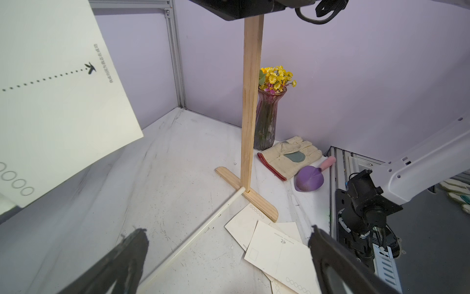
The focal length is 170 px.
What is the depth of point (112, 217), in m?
0.406
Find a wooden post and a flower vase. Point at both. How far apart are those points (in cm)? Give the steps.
Wooden post: at (253, 22), depth ≈ 24.2 cm
Flower vase: at (266, 108), depth ≈ 54.8 cm
Offset in the image plane ≈ 10.2 cm
Depth offset = 54.8 − 24.2 = 30.6 cm
Distance = √(offset in the image plane² + depth offset²) = √(10.2² + 30.6²) = 32.3 cm
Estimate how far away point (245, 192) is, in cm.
47.8
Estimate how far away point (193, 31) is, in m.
0.656
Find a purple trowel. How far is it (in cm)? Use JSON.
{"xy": [309, 180], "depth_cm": 51.0}
